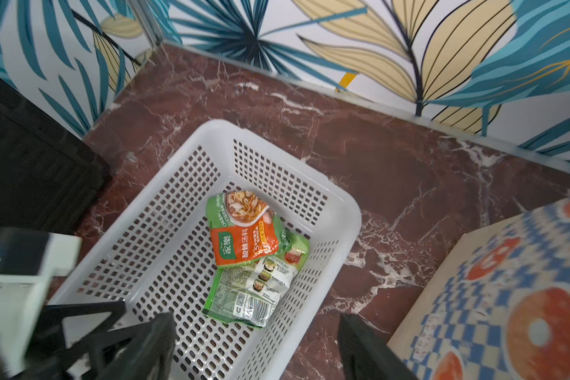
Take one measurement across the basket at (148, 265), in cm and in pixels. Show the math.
Real size ≈ 26.9 cm
Edges: (134, 199), (302, 336)
Size in pixels = √((302 − 134)² + (336 − 199)²) = 217 px
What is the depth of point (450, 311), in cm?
20.7
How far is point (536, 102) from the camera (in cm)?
36.0
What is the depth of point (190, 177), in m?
0.386
